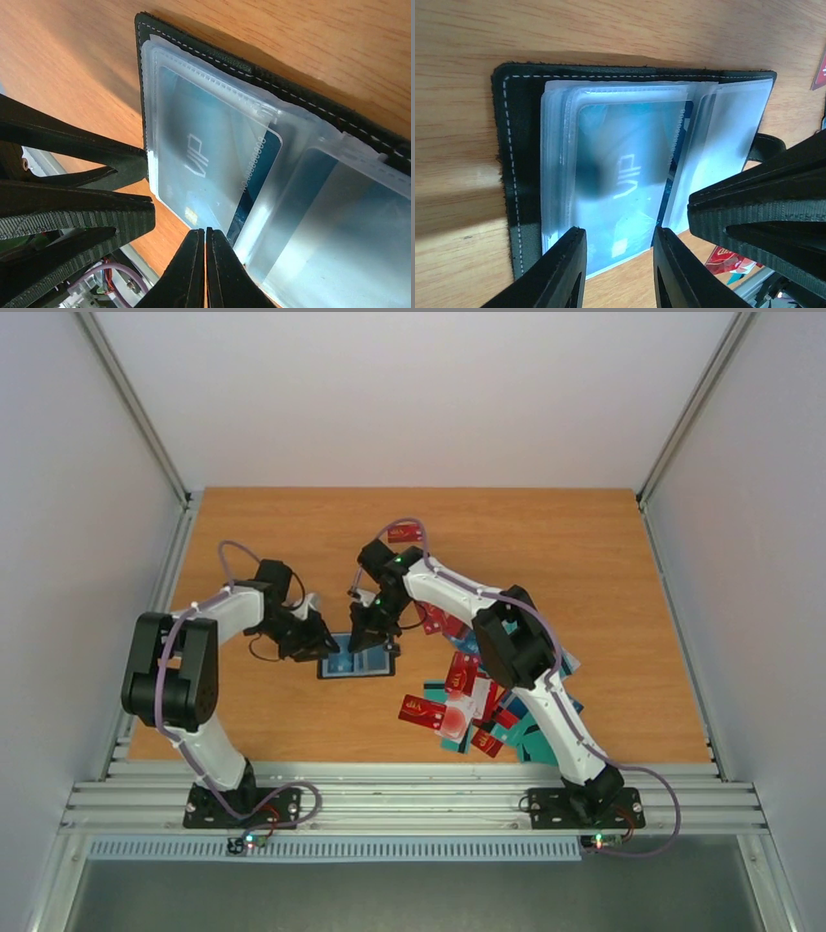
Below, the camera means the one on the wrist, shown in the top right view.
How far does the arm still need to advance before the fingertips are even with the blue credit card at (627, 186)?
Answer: Roughly 0.8 in.
